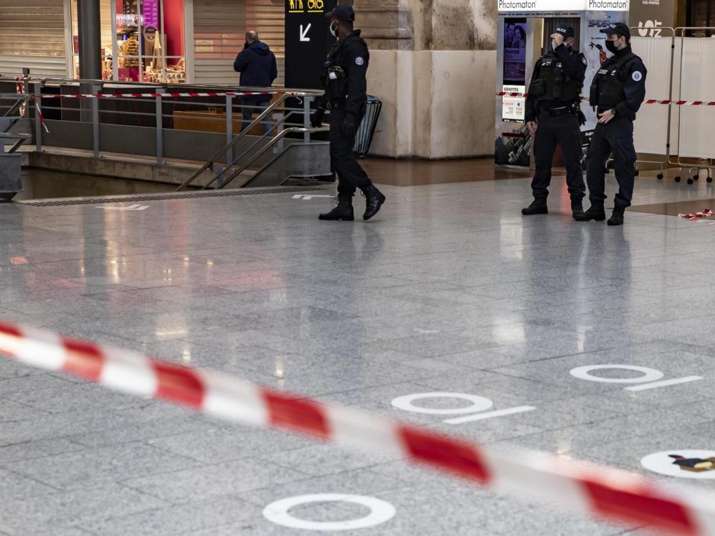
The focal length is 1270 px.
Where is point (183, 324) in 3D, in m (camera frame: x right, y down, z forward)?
(-0.93, 0.30, 6.81)

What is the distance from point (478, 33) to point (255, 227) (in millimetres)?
8857

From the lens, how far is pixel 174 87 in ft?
59.1

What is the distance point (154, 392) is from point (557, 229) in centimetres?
603

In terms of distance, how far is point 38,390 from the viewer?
5.36m

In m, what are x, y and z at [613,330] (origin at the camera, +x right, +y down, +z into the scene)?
(1.35, 0.33, 6.71)

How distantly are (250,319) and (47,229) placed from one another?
4.13 meters

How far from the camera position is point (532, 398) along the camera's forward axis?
528 centimetres

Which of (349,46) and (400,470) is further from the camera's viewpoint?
(349,46)

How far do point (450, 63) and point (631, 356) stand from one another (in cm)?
1274

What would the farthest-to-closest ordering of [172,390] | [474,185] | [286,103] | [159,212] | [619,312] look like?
[286,103] > [474,185] > [159,212] > [619,312] > [172,390]

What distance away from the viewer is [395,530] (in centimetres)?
372

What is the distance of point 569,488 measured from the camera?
4142 mm

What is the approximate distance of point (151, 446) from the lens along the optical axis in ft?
15.0

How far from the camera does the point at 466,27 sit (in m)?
18.6

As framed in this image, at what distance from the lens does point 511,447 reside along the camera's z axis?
4608mm

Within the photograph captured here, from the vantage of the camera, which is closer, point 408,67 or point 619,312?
point 619,312

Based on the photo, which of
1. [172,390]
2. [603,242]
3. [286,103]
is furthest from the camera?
[286,103]

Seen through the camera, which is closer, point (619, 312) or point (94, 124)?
point (619, 312)

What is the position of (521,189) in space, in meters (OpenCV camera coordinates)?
(1.83, -0.87, 14.17)

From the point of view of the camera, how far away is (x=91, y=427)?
4.83 metres

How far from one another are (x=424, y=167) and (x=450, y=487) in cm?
1322

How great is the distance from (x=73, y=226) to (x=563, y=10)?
25.9 feet
